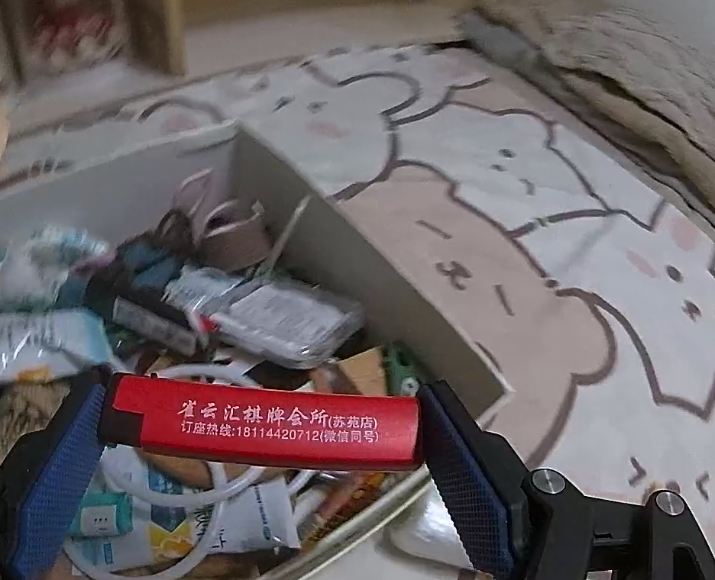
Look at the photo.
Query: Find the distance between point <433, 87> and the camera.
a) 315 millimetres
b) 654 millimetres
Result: b
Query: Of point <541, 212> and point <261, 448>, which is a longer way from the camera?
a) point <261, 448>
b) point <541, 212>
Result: b
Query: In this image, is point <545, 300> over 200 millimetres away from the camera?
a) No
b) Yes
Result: b
